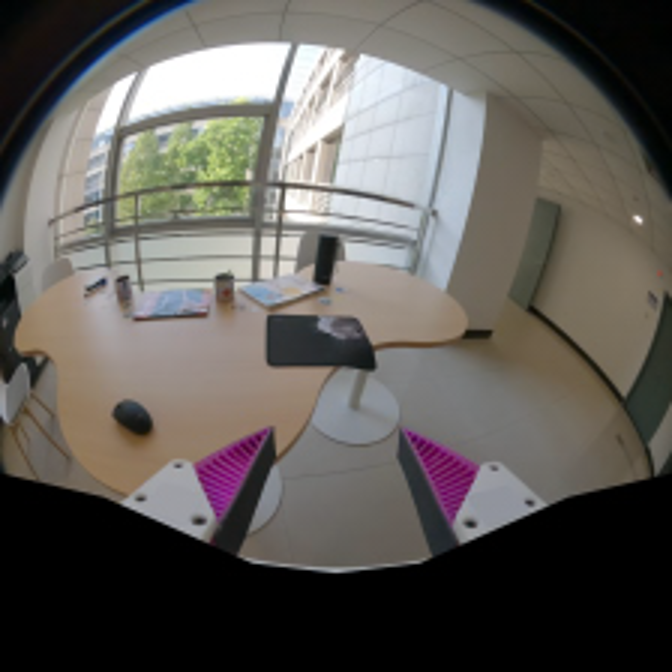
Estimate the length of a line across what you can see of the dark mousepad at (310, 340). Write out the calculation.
Real size: about 29.2 cm
Edges: (267, 338), (369, 344)
Apparent size = sqrt((369 - 267)^2 + (344 - 338)^2) = 102 px
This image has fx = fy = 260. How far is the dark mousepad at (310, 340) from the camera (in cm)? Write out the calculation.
Distance = focal length * real size / apparent size = 260 * 29.2 / 102 = 74.4 cm
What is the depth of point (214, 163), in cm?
156.1
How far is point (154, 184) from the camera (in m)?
1.463
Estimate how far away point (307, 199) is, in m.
1.988
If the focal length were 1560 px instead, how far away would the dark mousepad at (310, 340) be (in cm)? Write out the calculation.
Distance = focal length * real size / apparent size = 1560 * 29.2 / 102 = 446.6 cm
